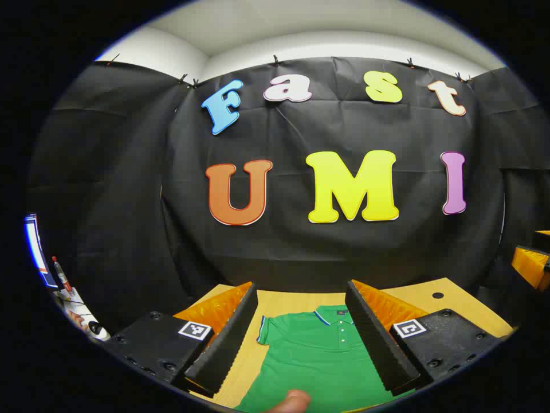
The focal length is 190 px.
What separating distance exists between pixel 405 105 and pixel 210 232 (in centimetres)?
108.4

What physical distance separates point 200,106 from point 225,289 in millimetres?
1017

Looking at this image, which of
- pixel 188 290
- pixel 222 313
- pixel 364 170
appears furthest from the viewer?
pixel 188 290

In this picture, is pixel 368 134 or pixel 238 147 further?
pixel 238 147

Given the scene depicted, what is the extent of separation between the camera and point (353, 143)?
0.601 m

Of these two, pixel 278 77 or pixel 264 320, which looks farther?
pixel 278 77

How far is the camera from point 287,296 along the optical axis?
64.6cm

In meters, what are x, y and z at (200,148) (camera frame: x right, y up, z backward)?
(-0.356, 0.300, -0.768)

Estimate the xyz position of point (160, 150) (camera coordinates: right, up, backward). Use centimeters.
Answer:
(-58.9, 31.3, -74.9)

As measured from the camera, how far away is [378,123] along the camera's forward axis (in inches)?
22.76

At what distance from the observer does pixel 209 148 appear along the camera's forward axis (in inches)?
29.81

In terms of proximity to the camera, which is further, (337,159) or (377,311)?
(337,159)

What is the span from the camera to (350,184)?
0.596m

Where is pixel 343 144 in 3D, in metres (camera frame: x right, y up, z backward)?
(0.246, 0.264, -0.612)

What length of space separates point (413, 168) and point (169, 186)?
102.7 cm

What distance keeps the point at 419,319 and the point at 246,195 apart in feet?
2.272

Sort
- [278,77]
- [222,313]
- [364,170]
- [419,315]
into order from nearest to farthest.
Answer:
[419,315]
[222,313]
[364,170]
[278,77]

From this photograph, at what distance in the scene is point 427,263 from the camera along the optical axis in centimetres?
51.9

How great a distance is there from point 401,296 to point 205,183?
0.958 metres

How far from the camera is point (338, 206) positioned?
0.618m

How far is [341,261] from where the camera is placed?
618mm

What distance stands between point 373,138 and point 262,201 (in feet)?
1.670

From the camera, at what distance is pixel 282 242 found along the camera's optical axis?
67.8cm
